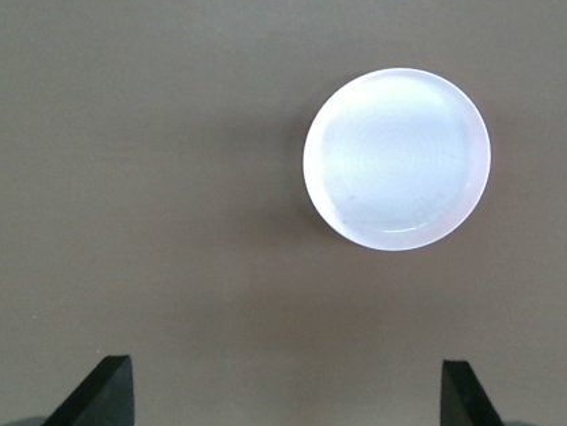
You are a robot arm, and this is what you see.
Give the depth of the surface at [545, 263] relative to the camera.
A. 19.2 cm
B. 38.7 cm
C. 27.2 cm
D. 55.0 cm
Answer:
D.
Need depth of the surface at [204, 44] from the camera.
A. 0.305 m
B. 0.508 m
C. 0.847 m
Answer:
B.
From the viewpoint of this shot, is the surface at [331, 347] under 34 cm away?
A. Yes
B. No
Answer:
B.
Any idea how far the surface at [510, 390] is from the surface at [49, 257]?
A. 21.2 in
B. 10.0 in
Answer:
A.
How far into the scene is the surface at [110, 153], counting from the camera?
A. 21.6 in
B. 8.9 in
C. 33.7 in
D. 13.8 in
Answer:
A.
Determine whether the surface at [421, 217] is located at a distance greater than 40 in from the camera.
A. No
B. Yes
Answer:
A.
